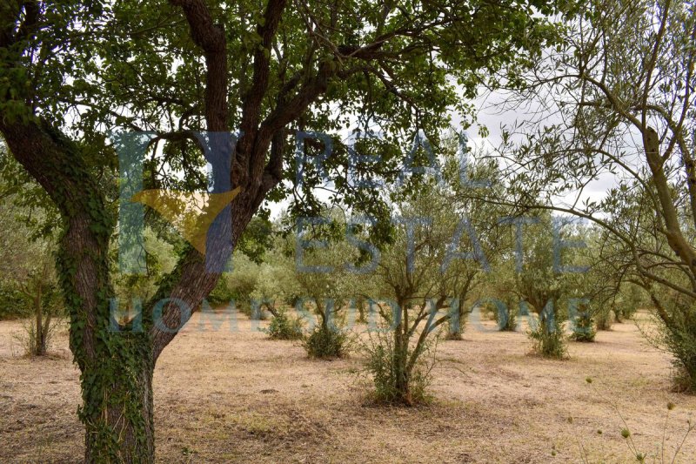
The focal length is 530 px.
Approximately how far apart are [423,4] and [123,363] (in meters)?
5.13

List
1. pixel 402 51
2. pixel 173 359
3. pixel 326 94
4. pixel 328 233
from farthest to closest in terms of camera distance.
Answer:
pixel 173 359
pixel 328 233
pixel 326 94
pixel 402 51

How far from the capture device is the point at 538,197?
4.61 m

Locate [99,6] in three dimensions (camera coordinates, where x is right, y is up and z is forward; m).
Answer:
(-2.68, 2.43, 5.72)

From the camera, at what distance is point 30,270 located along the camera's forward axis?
47.2 ft

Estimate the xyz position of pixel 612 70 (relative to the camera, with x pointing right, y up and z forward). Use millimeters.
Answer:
(1949, 1191, 3902)

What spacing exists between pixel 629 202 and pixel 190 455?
19.5 ft

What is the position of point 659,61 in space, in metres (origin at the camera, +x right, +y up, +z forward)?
(2.21, 1.21, 3.78)

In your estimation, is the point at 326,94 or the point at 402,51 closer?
the point at 402,51

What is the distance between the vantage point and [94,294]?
215 inches

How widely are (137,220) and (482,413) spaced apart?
692cm

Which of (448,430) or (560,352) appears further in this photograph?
(560,352)

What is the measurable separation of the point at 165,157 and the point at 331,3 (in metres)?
3.67

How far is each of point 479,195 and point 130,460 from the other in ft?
14.3

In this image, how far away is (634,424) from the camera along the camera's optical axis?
29.6 ft

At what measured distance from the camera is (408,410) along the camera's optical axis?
387 inches

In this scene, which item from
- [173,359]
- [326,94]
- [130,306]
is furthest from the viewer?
[130,306]

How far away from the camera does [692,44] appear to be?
3.61 m

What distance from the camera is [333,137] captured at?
877cm

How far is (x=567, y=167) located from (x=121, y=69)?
6.14 metres

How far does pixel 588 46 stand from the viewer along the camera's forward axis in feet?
13.0

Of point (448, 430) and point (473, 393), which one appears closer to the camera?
point (448, 430)

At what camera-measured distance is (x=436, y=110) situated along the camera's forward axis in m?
7.66
